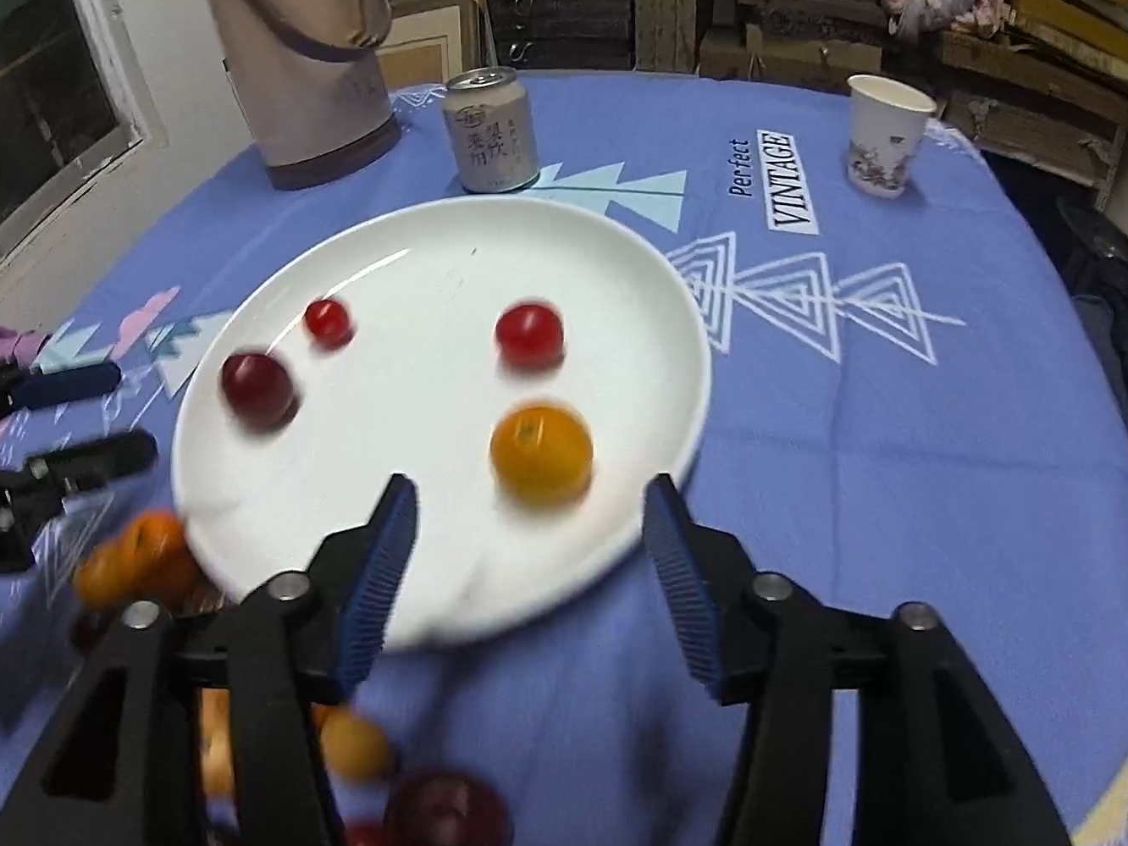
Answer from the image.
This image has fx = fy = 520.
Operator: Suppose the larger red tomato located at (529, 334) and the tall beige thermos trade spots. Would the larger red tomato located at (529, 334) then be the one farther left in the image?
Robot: yes
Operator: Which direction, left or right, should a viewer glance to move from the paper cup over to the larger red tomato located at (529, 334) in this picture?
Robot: left
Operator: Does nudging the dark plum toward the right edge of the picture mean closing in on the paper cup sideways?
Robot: yes
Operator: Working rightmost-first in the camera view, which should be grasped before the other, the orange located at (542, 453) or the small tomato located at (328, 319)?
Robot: the orange
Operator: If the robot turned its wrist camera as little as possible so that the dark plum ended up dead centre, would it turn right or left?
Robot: left
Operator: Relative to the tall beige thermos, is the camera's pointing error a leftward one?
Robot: no
